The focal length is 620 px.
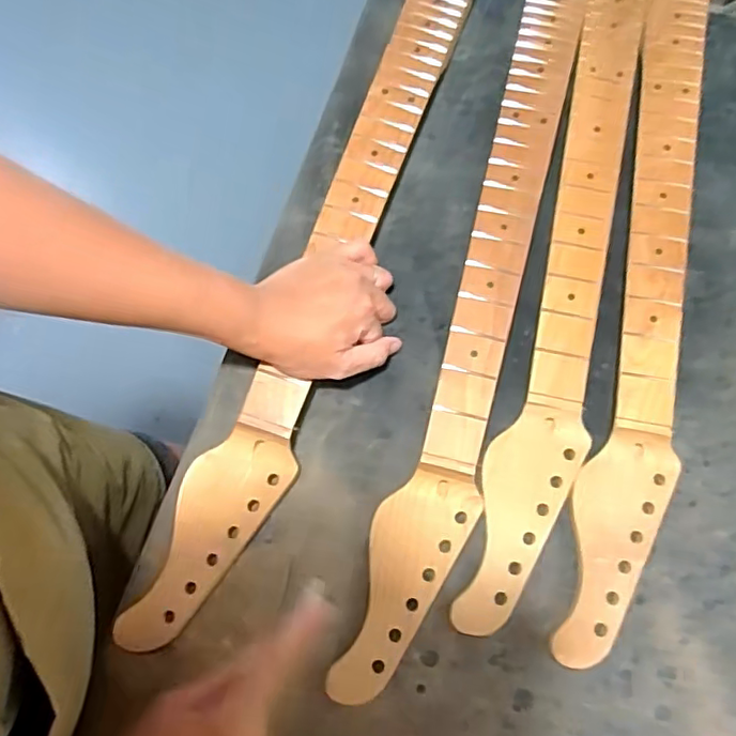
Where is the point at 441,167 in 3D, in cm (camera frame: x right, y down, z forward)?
(6.8, -18.4, 56.6)

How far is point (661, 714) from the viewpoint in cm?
42.8

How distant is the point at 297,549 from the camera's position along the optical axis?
48.4 cm

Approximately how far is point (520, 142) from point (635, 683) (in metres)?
0.445

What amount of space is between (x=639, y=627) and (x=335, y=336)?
1.028ft

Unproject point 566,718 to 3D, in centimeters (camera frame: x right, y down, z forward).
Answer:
(14.2, 25.1, 43.1)

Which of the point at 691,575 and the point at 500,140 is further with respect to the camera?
the point at 500,140

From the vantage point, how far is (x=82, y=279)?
0.373 m

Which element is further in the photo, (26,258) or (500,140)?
(500,140)

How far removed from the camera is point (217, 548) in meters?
0.471

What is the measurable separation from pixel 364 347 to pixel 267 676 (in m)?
0.237

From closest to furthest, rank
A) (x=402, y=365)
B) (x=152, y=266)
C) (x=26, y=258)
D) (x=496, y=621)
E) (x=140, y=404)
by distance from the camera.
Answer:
(x=26, y=258) → (x=152, y=266) → (x=496, y=621) → (x=402, y=365) → (x=140, y=404)

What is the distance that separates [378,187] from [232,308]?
185 millimetres

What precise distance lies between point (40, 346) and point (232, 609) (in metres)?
0.616

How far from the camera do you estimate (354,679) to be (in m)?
0.439

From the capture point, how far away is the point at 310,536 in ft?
1.592

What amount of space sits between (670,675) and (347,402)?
316 mm

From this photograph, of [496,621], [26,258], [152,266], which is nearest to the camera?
[26,258]

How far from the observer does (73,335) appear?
93.1 centimetres

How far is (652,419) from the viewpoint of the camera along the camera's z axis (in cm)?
46.7

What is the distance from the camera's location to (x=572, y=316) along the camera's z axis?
1.620ft

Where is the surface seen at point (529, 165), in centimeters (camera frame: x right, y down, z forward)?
(14.1, -17.6, 53.2)

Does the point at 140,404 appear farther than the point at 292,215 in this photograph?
Yes
